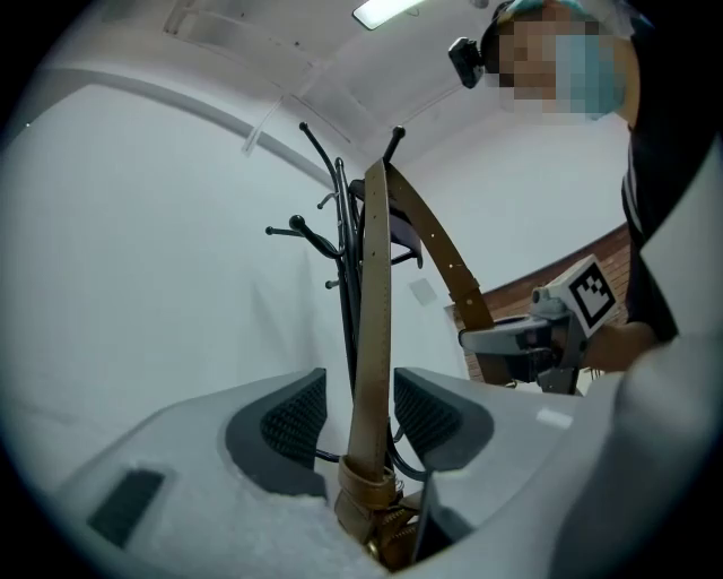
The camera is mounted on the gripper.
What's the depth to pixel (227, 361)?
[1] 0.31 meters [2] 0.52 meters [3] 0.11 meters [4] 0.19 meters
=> [1] 0.31 meters
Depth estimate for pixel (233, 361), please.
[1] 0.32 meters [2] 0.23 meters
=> [1] 0.32 meters
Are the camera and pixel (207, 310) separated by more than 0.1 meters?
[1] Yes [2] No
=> [1] Yes
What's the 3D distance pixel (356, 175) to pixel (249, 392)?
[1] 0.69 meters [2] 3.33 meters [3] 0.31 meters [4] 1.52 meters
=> [4] 1.52 meters
